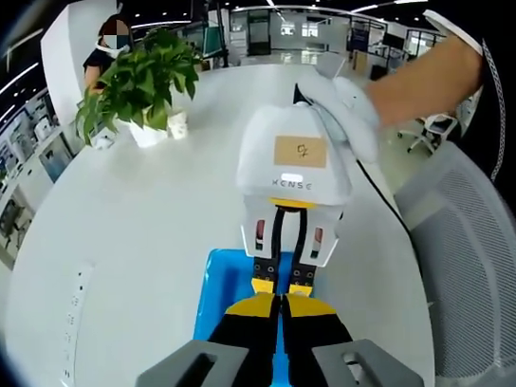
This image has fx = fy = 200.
Please, the length of the tan sticker? Measure in inches. Format: JSON -> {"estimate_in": 1.0}
closer to camera: the potted plant or the tan sticker? Format: JSON -> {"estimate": "tan sticker"}
How far would I have to move to get from the blue container at (228, 285) to the potted plant at (135, 99) in a straight line? Measure in inches. Format: JSON -> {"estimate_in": 18.7}
